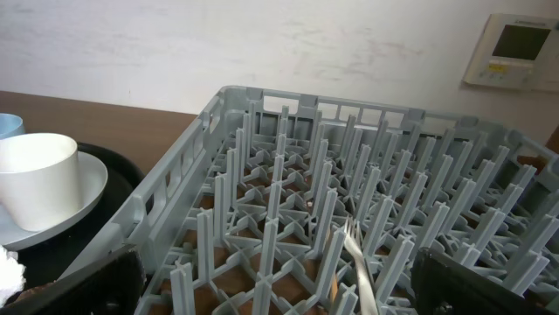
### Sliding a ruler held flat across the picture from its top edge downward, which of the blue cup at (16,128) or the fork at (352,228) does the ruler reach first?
The blue cup

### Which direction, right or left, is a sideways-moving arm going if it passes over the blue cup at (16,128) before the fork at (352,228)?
Right

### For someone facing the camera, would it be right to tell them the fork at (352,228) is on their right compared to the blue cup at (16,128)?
No

